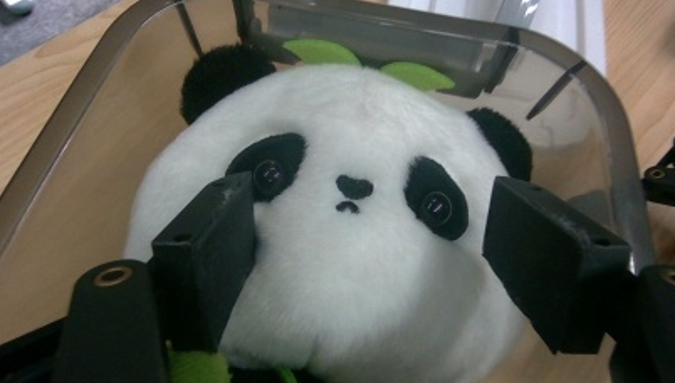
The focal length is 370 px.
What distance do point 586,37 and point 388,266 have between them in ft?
1.002

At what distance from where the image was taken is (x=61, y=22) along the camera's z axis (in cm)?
109.3

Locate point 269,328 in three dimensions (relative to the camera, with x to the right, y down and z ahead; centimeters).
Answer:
(-1.8, 3.6, 9.6)

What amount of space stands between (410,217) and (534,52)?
78mm

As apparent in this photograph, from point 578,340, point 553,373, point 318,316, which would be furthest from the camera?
point 553,373

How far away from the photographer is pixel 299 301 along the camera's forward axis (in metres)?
0.101

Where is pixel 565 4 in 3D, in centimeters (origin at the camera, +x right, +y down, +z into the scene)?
(19.5, -16.0, 30.8)

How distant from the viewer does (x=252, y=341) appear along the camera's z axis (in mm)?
96

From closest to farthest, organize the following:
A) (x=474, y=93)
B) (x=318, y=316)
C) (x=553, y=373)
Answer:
1. (x=318, y=316)
2. (x=474, y=93)
3. (x=553, y=373)

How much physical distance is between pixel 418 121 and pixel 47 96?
269mm

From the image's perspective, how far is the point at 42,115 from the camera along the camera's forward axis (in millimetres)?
248

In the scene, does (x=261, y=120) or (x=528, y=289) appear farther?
(x=261, y=120)

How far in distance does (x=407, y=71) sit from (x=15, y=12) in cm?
146.8

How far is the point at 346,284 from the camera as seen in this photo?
0.335ft

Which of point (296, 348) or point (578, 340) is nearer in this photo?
point (578, 340)

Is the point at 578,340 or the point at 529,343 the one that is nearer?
the point at 578,340

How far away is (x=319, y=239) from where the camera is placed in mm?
106

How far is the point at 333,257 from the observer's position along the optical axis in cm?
10.4

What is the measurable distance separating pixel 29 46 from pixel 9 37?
69 mm

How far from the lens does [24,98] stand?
9.93 inches

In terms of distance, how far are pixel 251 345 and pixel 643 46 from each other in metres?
0.373

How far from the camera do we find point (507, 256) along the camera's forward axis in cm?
8.8

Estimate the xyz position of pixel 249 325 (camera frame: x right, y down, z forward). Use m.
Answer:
(-0.022, 0.034, 0.092)
